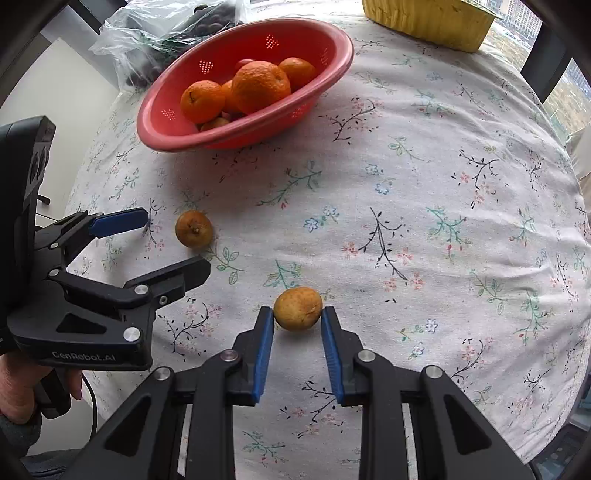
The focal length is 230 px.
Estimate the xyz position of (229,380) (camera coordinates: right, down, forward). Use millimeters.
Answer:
(-23, 44, 69)

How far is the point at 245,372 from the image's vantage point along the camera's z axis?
73 mm

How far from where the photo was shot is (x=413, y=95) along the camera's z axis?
0.499 feet

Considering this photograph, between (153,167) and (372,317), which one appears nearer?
(372,317)

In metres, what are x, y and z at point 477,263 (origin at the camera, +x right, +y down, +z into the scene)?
(0.126, 0.005, 0.121)

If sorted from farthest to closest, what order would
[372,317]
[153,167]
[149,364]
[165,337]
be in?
[153,167] > [165,337] > [372,317] > [149,364]

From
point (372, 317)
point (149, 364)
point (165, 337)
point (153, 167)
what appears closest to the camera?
point (149, 364)

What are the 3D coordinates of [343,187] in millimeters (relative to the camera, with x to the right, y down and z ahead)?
(32, -47, 148)

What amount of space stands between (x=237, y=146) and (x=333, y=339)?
150mm

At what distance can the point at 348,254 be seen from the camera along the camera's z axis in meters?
0.139

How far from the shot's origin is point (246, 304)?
0.148 meters

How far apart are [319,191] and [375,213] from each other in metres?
0.041

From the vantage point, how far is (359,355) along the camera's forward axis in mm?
79

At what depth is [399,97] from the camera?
0.154 metres

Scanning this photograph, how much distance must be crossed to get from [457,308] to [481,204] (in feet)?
0.269

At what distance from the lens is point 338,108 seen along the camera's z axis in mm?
163

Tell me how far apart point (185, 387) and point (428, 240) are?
0.502 ft

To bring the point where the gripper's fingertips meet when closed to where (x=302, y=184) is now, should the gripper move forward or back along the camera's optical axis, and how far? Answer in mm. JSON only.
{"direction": "forward", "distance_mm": 25}

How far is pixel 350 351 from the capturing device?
8.4 centimetres

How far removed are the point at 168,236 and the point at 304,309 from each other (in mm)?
136

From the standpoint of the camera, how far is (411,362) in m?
0.117

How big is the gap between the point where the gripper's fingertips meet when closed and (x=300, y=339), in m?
0.017

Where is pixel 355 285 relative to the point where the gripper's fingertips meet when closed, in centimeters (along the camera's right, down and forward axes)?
(3.5, -1.8, 0.5)

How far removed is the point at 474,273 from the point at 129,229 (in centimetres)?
27.9

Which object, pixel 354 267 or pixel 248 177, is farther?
pixel 248 177

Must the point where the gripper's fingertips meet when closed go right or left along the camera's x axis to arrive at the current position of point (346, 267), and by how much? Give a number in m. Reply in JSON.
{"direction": "right", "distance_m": 0.029}
